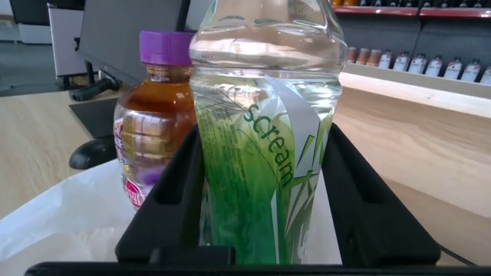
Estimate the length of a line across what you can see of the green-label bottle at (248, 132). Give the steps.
Real span ≈ 5.0 cm
Edge pixels: (199, 132), (328, 132)
Span in pixels = 328 − 199 = 129 px
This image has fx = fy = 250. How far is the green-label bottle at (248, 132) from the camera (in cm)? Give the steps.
Distance from the camera = focal length × real span / span in pixels = 250 × 5.0 / 129 = 9.7 cm
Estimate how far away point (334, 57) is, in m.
0.08
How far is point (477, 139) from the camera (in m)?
0.34
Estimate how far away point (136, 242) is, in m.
0.07
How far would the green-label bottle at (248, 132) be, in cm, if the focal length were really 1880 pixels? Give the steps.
Distance from the camera = focal length × real span / span in pixels = 1880 × 5.0 / 129 = 72.9 cm
